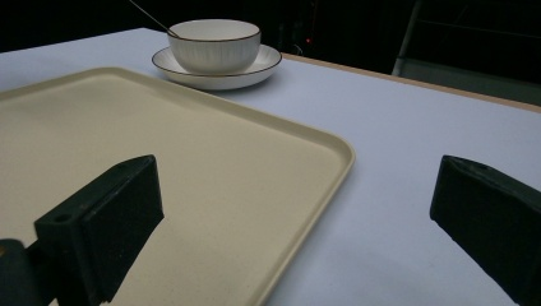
The z-distance from the camera to the surface at [89, 180] is 0.212 m.
From the viewpoint of this photo, the surface at [304, 70] is 0.427 m away.
The range from the camera to the surface at [274, 202] is 0.198 m.
The surface at [444, 244] has a depth from the camera of 0.176 m.
